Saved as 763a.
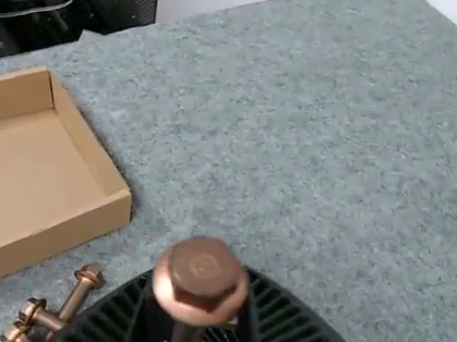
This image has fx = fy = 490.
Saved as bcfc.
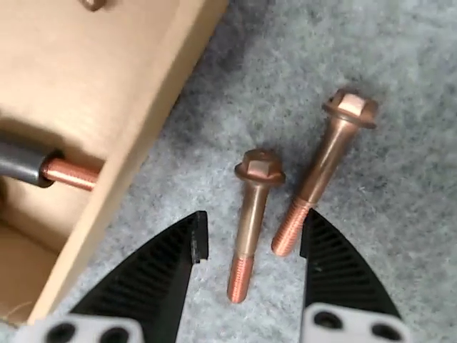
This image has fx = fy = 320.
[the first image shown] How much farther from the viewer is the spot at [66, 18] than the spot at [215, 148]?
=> By about 106.7 centimetres.
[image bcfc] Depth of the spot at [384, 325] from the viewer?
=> It's 7.1 centimetres away.
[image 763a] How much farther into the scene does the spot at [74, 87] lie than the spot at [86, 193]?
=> Something like 8.8 centimetres.
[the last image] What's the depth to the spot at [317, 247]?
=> About 10.2 centimetres from the camera.
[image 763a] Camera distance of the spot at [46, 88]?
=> Maybe 44.7 centimetres.
